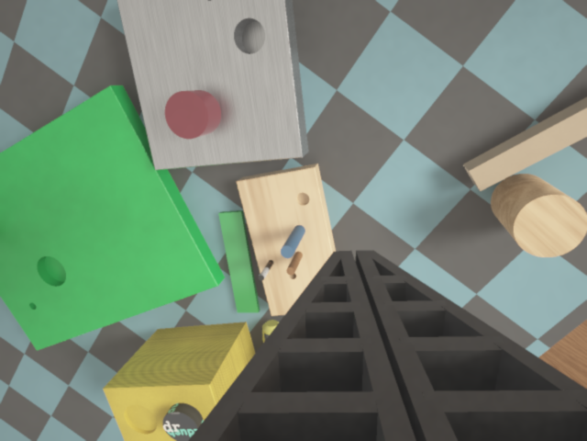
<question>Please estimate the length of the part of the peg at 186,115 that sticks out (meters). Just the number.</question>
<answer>0.020</answer>
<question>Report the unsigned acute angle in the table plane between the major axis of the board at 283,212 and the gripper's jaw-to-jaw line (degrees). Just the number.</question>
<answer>79</answer>
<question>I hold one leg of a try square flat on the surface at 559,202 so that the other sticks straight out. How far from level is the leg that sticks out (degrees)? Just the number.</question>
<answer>90</answer>
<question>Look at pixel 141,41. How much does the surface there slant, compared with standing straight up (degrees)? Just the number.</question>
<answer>90</answer>
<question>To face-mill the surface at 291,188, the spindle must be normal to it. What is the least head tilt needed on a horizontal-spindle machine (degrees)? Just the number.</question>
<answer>90</answer>
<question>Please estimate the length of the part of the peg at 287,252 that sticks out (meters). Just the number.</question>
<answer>0.037</answer>
